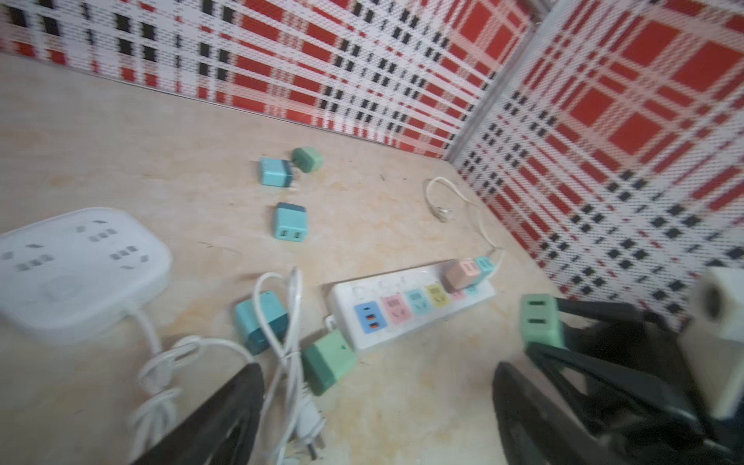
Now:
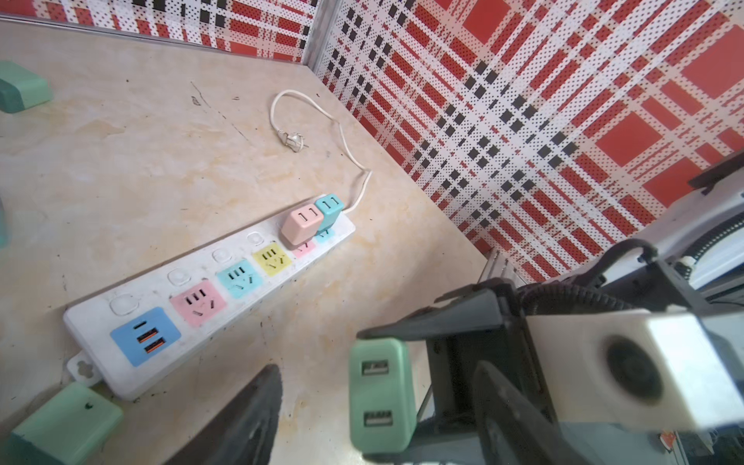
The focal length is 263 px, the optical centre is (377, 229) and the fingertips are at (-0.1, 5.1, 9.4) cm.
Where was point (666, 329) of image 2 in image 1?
out of view
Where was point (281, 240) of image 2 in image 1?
[443, 282]
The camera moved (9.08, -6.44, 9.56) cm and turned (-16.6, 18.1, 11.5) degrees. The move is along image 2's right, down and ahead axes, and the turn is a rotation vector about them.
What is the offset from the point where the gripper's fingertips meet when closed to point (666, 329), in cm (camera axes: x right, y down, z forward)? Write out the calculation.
In image 1: out of view, so can't triangulate
Depth by eye ≈ 8.7 cm
Right of the camera ≈ 9.6 cm
Down from the camera ≈ 3.1 cm
Offset = (right, down, depth) - fingertips = (9.6, 3.1, 8.7) - (-0.1, 5.1, 9.4) = (9.7, -2.0, -0.7) cm
Between the fingers? no
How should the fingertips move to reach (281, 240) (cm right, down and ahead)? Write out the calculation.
In image 1: (443, 282)
Lens distortion: small
Without the rotation = (443, 282) rotated by (16.6, -18.1, -11.5) degrees = (360, 199)
Shift in x = 360 - 281 = 79 px
Pixels from centre = 360 - 377 = -17 px
Depth = (focal length * move right - pixels from centre * move ahead) / shift = (263 * 9.08 - (-17) * 9.56) / 79 = (2388.04 - (-162.52)) / 79 = 2550.56 / 79 = 32.3 cm
Right of the camera ≈ -11.8 cm
Down from the camera ≈ 1.2 cm
Offset = (right, down, depth) - fingertips = (-11.8, 1.2, 32.3) - (-0.1, 5.1, 9.4) = (-11.7, -3.9, 22.9) cm
Between the fingers? no
